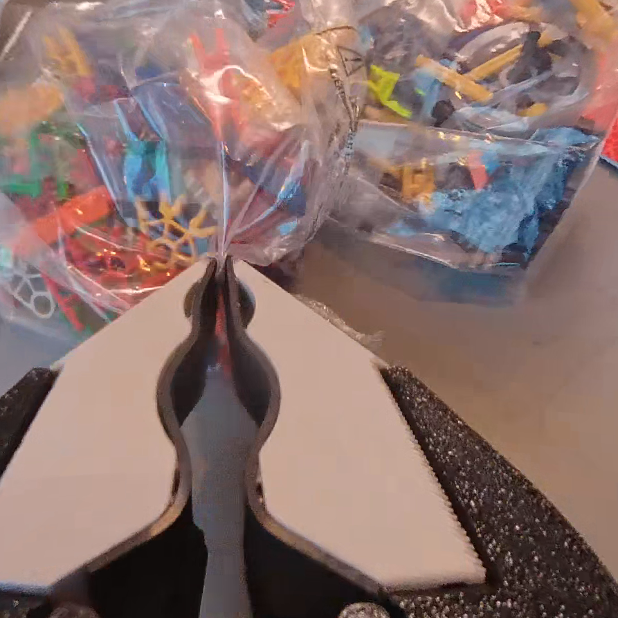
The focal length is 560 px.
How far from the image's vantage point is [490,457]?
0.084 metres

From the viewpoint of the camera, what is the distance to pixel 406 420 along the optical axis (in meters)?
0.089

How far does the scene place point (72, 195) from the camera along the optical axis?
0.482ft

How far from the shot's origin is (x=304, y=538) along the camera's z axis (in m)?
0.069

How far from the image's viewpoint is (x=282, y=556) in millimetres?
70

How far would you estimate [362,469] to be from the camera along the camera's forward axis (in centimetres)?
8.0

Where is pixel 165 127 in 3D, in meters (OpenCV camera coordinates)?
(-0.040, -0.047, 0.144)

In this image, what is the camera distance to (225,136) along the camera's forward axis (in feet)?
0.464

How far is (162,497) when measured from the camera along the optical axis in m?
0.071

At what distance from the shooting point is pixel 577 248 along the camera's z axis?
0.184 m
